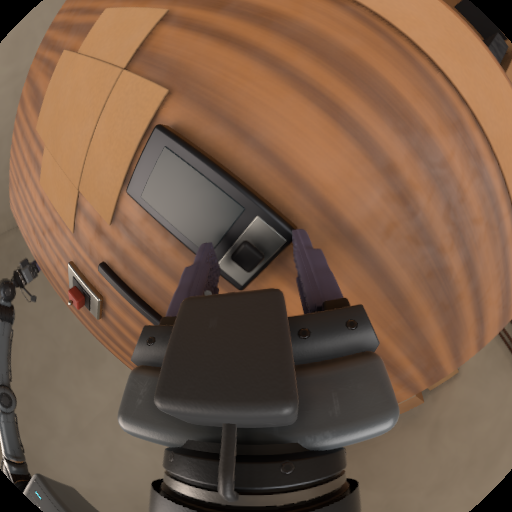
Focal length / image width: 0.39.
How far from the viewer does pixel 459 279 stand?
0.476 ft

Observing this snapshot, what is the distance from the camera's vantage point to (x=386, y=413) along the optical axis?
3.5 centimetres

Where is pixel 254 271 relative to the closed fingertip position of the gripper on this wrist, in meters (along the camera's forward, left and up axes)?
(0.013, 0.000, -0.017)

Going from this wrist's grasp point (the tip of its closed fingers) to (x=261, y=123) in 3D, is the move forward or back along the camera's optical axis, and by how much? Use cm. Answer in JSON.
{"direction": "back", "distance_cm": 2.1}

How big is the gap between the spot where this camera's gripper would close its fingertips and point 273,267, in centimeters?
3.9

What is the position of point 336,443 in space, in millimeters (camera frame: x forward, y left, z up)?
(34, -21, -50)

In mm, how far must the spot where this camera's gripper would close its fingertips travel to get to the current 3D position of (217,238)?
33

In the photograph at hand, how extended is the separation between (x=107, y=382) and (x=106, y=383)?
0.052ft

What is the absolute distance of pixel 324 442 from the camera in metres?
0.034

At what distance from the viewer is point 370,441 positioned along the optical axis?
3.646 ft

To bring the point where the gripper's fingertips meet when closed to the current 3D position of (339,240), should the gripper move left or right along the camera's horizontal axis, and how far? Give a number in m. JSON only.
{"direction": "right", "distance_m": 0.074}

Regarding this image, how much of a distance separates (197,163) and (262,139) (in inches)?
2.18

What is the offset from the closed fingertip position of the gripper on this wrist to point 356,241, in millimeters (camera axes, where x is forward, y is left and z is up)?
(3, -90, 9)

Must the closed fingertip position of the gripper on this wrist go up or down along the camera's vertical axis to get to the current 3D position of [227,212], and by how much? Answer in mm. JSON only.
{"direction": "up", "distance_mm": 30}

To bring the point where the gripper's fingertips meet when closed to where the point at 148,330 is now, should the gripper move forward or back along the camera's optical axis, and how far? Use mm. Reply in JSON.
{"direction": "back", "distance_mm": 83}

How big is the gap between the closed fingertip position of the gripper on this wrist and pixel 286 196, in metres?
0.052

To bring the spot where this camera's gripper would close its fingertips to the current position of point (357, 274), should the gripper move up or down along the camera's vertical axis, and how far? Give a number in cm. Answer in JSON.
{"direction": "down", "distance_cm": 2.2}

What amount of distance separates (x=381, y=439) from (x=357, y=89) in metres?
2.349

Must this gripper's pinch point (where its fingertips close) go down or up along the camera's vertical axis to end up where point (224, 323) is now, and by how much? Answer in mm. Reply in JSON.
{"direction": "down", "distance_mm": 21}

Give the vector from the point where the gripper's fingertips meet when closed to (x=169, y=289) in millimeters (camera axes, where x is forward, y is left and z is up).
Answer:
(77, 108, -46)
